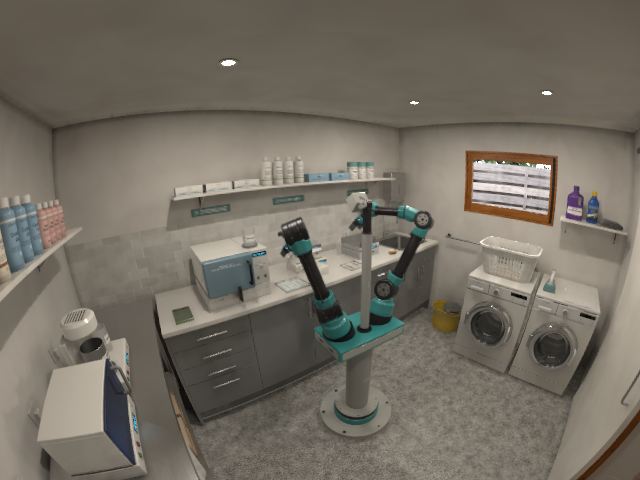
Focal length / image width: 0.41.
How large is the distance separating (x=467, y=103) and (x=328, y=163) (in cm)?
138.8

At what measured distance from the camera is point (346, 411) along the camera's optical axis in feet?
5.212

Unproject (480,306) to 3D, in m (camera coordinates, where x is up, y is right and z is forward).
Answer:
(-0.570, 1.377, 1.941)

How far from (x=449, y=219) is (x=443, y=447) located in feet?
7.461

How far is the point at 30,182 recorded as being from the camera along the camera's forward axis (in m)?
0.780

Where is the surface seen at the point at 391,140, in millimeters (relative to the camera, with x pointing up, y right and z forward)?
(1201, 863, 2970)

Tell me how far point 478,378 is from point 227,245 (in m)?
2.374

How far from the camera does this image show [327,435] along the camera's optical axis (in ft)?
4.965

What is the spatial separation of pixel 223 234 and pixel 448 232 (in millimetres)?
2347

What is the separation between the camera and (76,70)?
566 mm

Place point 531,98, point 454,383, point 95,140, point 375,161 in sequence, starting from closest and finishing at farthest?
point 531,98, point 95,140, point 454,383, point 375,161

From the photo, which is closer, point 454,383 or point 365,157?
point 454,383

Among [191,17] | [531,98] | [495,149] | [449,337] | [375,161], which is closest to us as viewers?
[191,17]

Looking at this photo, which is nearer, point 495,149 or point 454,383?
point 454,383

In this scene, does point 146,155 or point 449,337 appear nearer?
point 146,155

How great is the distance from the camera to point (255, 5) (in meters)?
0.547

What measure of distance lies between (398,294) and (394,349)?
1.865ft

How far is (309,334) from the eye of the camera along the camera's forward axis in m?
1.974

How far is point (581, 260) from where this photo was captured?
1.566 m

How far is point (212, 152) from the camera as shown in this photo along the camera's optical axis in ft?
5.970

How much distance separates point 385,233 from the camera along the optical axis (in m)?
3.056

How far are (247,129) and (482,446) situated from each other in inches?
116.69

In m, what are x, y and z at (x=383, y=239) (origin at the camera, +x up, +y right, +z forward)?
(0.006, 0.736, 3.016)
